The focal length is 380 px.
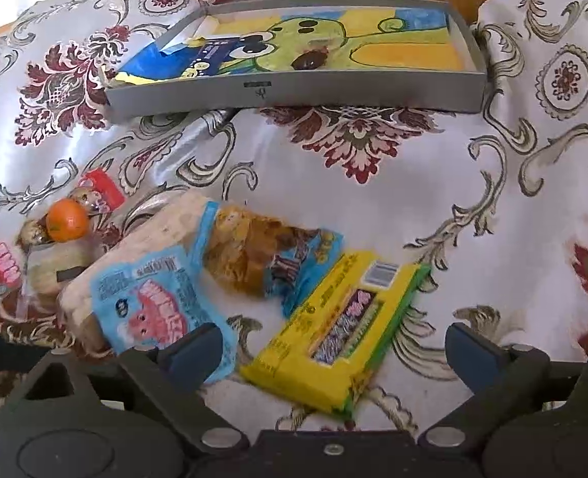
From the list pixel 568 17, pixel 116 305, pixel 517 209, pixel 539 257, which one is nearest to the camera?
pixel 539 257

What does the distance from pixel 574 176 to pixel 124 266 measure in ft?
0.898

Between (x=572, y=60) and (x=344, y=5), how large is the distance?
12.79 inches

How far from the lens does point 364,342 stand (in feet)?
0.562

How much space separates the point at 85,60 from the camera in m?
0.383

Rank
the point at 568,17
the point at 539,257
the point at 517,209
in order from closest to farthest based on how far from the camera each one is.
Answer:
the point at 539,257, the point at 517,209, the point at 568,17

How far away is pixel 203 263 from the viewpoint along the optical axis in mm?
225

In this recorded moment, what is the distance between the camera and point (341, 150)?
10.63 inches

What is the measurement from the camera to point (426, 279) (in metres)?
0.208

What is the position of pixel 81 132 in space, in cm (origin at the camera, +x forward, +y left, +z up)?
(35.4, 23.1, 11.2)

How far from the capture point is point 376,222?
24.6cm

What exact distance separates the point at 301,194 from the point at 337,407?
159 millimetres

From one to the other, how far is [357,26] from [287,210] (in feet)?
0.988

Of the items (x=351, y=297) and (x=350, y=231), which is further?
(x=350, y=231)

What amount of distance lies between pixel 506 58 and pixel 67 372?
0.362 metres

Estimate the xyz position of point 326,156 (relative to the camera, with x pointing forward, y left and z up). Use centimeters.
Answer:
(27.4, -2.3, 6.1)

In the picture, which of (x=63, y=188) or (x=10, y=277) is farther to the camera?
(x=63, y=188)

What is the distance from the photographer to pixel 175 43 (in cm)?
43.3

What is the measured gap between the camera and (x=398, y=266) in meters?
0.208

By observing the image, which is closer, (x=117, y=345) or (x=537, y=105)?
(x=117, y=345)

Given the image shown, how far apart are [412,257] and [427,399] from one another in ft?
0.327

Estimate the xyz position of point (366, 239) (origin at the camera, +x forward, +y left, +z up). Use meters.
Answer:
(0.243, -0.046, -0.001)

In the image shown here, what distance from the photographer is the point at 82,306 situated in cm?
19.6
